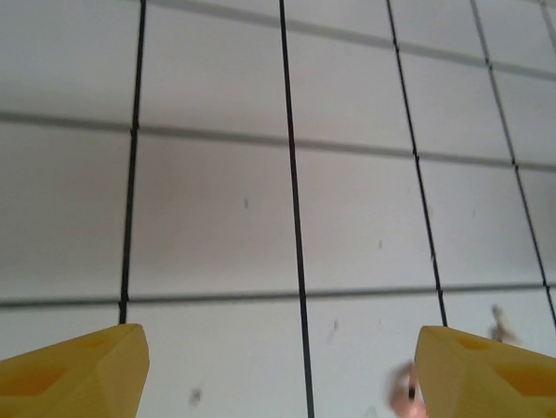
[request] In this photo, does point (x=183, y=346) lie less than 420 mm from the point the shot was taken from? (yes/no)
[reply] Yes
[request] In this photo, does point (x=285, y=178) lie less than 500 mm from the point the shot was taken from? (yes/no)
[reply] Yes
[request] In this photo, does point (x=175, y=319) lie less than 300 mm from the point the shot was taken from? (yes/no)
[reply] Yes
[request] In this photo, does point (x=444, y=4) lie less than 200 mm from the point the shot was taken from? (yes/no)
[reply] No
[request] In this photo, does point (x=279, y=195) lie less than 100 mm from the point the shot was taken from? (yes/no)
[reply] No
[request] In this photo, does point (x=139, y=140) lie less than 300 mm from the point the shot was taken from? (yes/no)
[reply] Yes
